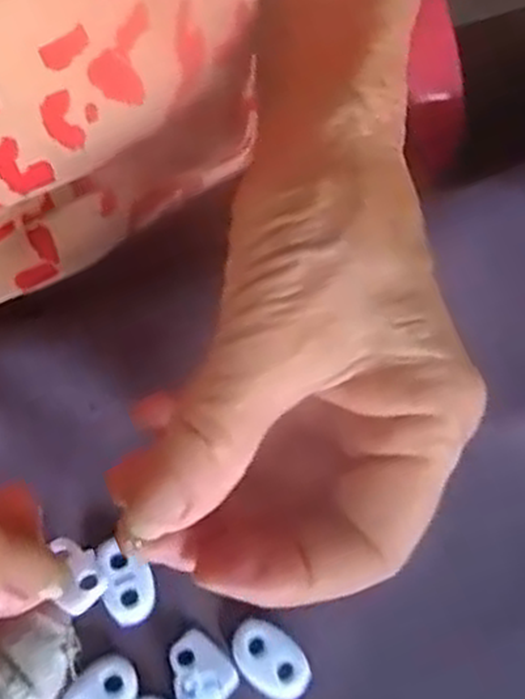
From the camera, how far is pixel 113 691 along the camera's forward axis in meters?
0.25

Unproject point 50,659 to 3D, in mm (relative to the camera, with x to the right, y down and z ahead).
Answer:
(-45, 64, 194)

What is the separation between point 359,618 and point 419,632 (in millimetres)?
18

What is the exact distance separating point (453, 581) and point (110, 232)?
152mm

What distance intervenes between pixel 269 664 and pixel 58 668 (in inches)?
3.21

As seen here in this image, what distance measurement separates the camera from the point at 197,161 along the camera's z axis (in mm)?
289

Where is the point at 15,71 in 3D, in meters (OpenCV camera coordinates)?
(-0.059, -0.066, 0.202)

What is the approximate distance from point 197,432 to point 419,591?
0.348 feet

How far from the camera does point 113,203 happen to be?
0.926 ft

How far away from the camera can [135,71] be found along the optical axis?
0.714 feet

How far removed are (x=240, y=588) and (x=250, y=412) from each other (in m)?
0.04

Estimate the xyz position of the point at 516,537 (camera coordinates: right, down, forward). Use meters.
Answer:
(0.075, 0.055, 0.284)

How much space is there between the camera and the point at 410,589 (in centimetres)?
27.7

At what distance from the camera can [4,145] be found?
22.2cm

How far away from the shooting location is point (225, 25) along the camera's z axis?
234mm

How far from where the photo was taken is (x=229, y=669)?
0.26 metres

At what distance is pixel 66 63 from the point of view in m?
0.21

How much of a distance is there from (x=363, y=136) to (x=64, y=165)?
0.266 ft
